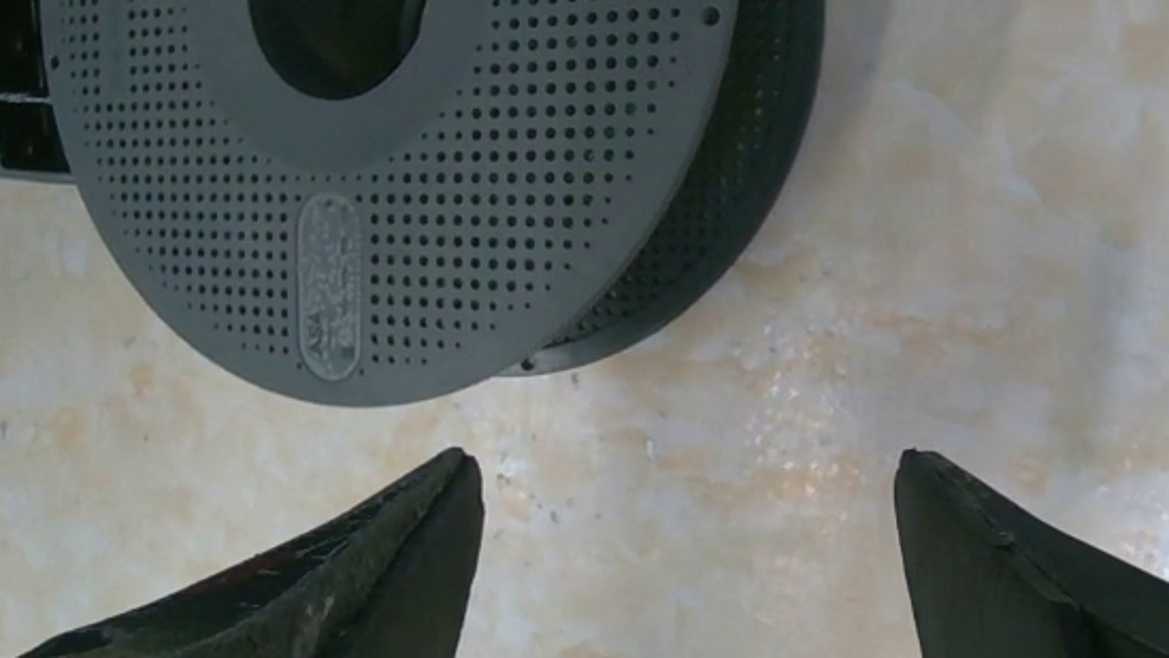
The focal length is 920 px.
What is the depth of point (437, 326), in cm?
20.6
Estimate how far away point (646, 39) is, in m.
0.183
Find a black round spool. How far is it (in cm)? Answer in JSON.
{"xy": [388, 216], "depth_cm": 20.9}
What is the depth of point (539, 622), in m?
0.284
